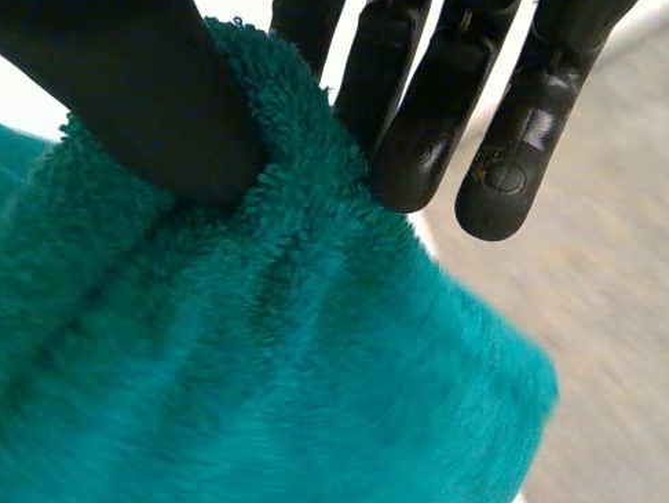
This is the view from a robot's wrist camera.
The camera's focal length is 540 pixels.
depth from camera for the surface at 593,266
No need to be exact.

Around 667 mm

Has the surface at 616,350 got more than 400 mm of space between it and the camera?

Yes

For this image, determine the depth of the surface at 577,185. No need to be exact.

Around 720 mm

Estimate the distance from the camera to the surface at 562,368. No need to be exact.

Around 641 mm

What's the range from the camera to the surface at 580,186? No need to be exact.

Around 717 mm

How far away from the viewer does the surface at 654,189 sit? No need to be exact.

Around 660 mm

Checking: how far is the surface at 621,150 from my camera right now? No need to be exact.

Around 703 mm

